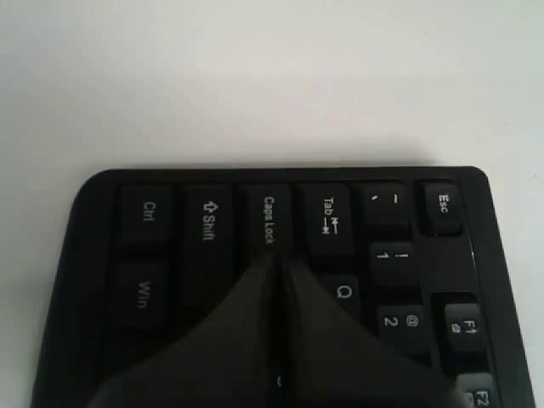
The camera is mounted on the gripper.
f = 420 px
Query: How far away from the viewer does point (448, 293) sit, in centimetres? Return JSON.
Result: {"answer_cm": 13}
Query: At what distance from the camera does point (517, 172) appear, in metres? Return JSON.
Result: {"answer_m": 0.17}
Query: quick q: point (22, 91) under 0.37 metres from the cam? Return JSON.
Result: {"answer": true}
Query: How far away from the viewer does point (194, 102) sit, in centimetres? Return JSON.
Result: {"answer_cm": 16}
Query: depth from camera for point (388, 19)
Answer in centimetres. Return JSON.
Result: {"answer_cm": 19}
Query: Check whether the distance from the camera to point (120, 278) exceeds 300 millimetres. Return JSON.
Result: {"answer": false}
